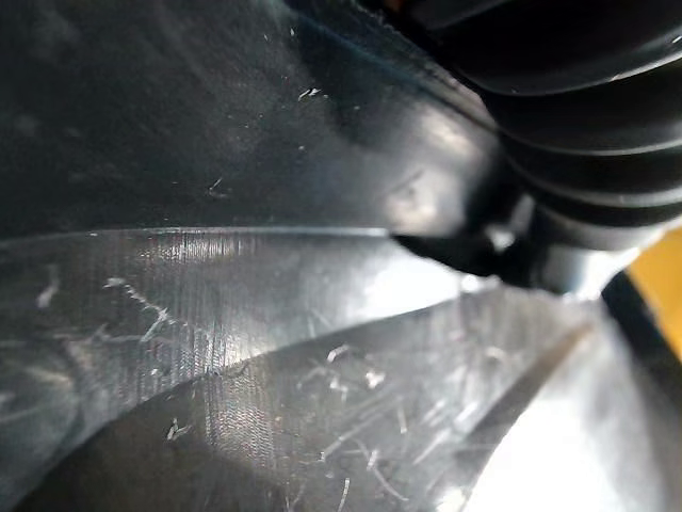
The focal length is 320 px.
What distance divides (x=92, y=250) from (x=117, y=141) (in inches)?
1.06

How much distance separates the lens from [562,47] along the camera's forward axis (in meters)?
0.050

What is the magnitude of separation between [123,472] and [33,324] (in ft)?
0.121

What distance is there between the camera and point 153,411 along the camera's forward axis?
0.077 metres

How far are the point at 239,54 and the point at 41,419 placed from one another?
0.086 m

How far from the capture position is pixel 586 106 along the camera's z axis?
0.065 meters

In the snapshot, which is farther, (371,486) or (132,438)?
(371,486)

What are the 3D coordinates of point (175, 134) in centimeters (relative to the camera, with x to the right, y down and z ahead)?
(-4.2, -3.1, 7.7)

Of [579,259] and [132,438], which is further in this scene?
[579,259]

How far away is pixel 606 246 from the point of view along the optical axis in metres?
0.105

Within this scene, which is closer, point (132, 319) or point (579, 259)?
point (132, 319)

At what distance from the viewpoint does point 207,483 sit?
0.247 ft

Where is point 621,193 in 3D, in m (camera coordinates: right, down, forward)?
(0.069, -0.018, 0.082)

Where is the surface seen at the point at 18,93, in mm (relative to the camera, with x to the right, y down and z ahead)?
(-64, -33, 60)

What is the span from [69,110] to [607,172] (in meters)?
0.131

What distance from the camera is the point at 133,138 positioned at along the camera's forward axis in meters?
0.073

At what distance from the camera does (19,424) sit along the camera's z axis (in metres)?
0.061

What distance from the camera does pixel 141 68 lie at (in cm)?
6.5

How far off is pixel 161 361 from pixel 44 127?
0.188 feet

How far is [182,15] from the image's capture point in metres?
0.061

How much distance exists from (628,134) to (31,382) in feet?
0.427
